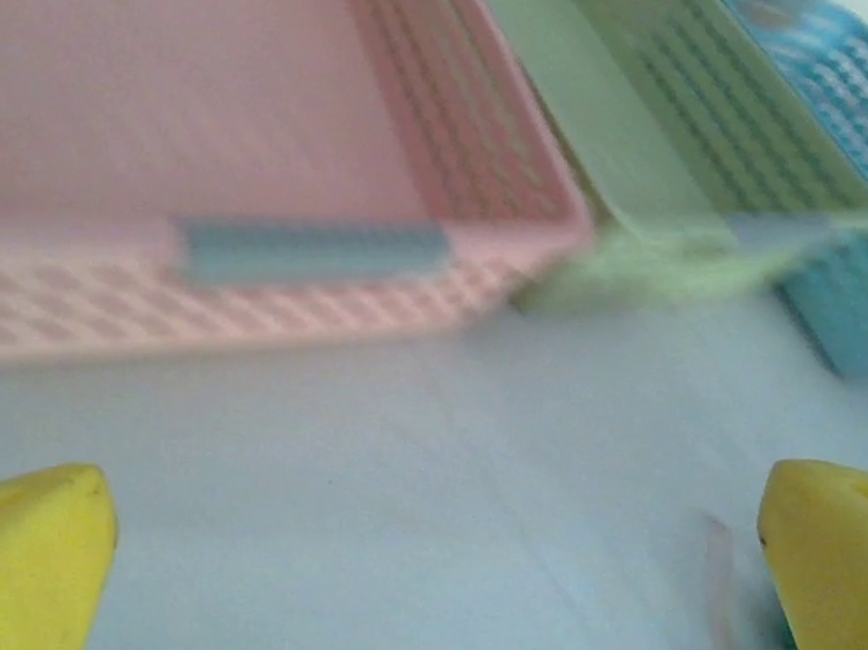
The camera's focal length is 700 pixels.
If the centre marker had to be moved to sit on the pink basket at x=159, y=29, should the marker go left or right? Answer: left
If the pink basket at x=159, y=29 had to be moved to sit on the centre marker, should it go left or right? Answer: right
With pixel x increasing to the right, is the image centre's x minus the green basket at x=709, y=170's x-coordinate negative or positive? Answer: negative
